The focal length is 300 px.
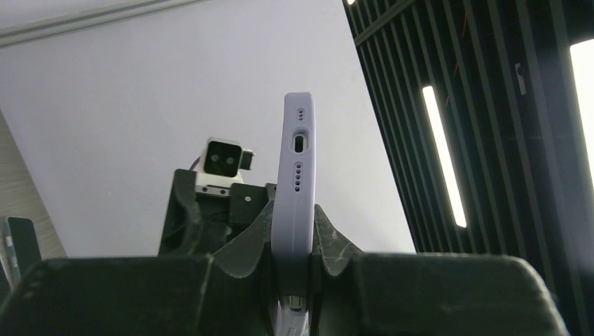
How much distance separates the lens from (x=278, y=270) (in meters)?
0.093

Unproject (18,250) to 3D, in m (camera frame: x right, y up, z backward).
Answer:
(-0.545, -0.161, -0.587)

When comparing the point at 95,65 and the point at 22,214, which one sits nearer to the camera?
the point at 22,214

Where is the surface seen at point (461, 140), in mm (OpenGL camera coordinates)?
(1196, 207, -2181)

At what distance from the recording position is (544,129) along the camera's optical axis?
1.593 meters

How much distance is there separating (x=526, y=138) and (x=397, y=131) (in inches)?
52.90

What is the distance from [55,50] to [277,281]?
0.930 meters

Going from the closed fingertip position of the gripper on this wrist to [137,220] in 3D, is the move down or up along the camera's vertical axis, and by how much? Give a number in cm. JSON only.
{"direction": "down", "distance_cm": 12.2}

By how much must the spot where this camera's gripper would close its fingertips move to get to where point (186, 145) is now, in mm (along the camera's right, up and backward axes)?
(-298, 83, -675)

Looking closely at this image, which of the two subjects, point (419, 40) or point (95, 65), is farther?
point (419, 40)

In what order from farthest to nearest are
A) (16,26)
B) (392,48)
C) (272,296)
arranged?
(392,48)
(16,26)
(272,296)

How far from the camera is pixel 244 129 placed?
85.7 cm

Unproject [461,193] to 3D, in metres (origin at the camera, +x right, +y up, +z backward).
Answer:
(1.314, -0.197, -2.398)

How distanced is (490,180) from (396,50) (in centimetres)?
132.6

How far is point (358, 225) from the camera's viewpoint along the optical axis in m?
0.961

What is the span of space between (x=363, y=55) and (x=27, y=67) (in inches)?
112.54

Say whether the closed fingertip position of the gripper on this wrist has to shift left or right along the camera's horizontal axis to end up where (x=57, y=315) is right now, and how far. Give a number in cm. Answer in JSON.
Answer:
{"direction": "left", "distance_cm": 2.1}

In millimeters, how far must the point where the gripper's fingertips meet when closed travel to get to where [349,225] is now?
838

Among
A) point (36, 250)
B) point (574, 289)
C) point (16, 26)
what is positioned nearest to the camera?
point (36, 250)

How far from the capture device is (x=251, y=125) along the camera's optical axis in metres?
0.861

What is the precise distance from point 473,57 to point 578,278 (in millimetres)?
1438

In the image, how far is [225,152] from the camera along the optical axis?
36.2 centimetres

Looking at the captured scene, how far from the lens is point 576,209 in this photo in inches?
63.33

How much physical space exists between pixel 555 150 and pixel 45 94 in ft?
7.061

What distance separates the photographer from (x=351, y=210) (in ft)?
3.122

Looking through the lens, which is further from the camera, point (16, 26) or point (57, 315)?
point (16, 26)

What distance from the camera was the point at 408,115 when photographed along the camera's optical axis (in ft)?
8.986
